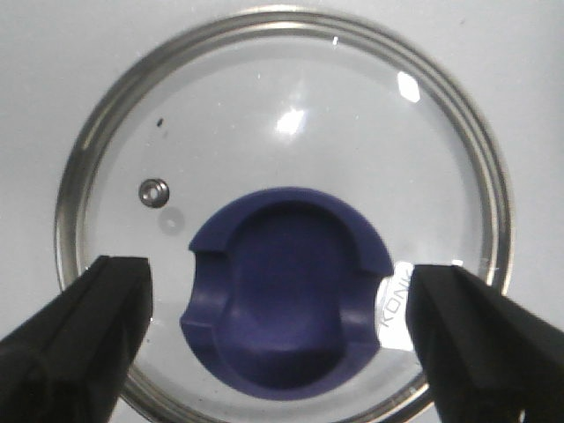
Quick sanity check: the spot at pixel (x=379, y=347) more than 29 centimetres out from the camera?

no

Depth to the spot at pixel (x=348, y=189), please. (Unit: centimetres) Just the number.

16.6

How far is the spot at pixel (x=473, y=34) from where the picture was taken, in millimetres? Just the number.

158

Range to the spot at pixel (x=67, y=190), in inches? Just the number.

6.3

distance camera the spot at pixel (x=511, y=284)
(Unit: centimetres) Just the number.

17.4

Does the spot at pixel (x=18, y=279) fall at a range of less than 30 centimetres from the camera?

yes

